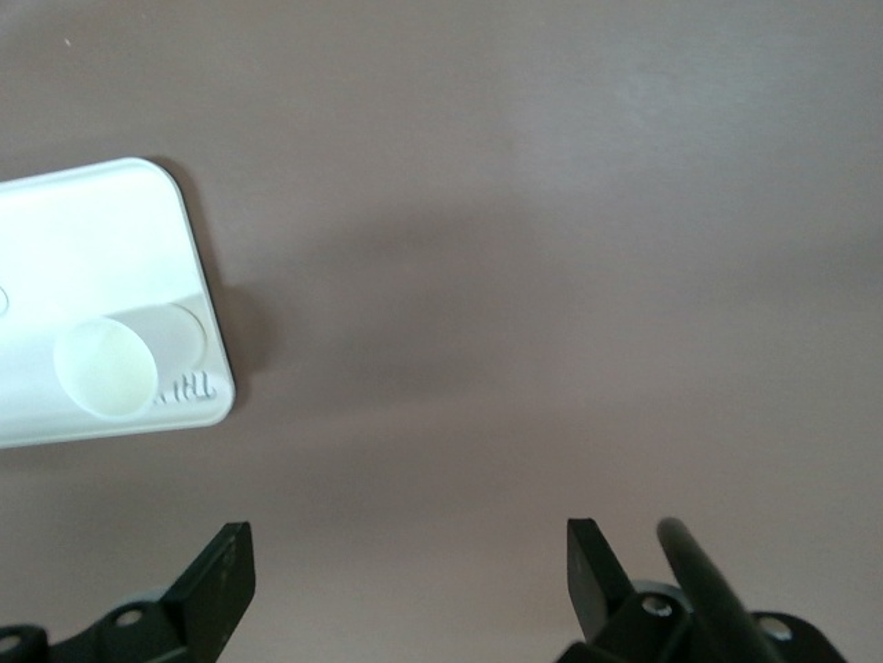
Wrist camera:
The hand-frame displacement from the fingertips to the cup is 23cm to the left, 1cm up and 23cm forward.
